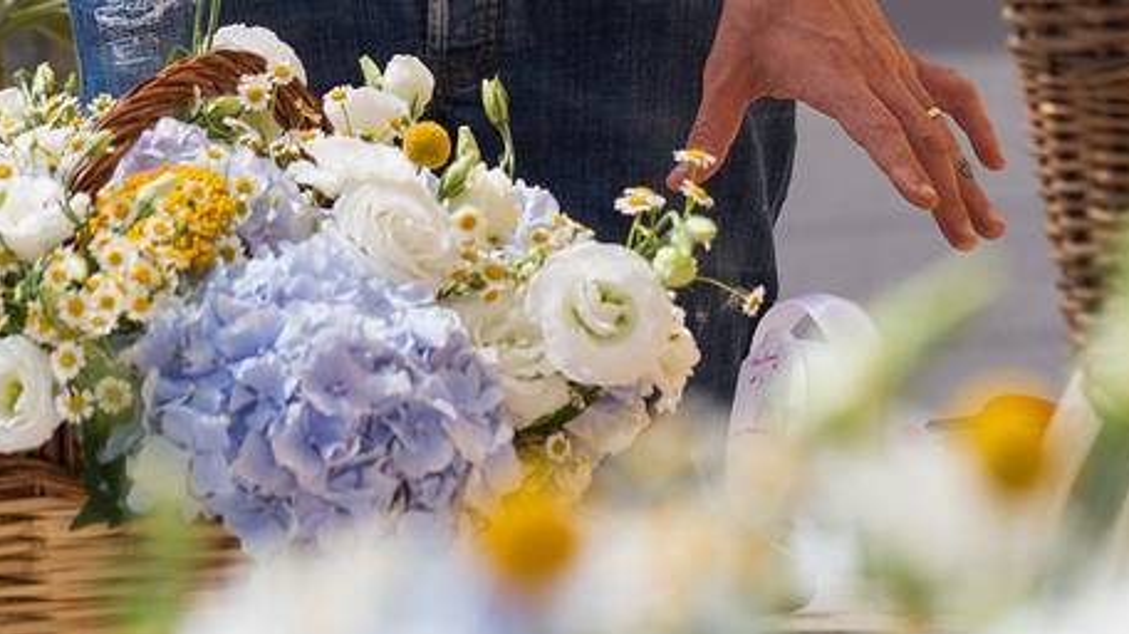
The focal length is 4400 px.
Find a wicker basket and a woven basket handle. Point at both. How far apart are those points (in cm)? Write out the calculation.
Wicker basket: pixel (45, 491), depth ≈ 195.1 cm
Woven basket handle: pixel (184, 100), depth ≈ 209.6 cm
Gap across the image ≈ 20.2 cm
Depth gap = 209.6 - 195.1 = 14.5 cm
Straight-line distance = sqrt(gap across the image^2 + depth gap^2) = sqrt(20.2^2 + 14.5^2) = 24.9 cm
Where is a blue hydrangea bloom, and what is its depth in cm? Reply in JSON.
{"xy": [320, 399], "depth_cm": 192.9}
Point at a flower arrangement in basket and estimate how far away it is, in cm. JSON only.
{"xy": [134, 335], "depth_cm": 198.0}
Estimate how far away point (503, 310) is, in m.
2.03
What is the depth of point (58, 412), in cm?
193.8
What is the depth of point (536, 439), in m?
2.06
